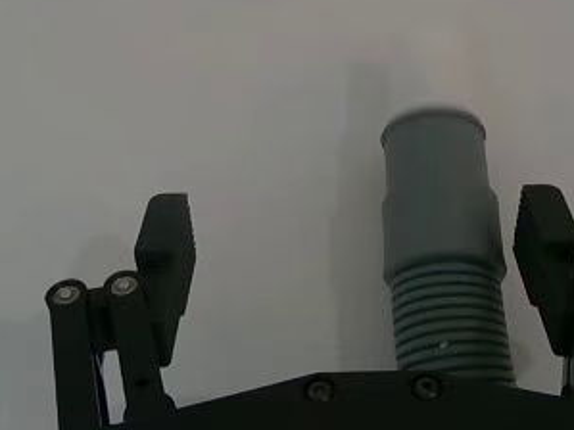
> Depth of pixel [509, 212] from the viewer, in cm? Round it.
18 centimetres
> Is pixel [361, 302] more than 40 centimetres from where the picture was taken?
no
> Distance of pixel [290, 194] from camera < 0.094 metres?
no
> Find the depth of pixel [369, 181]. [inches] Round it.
7 inches
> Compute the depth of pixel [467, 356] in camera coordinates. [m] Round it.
0.15 metres
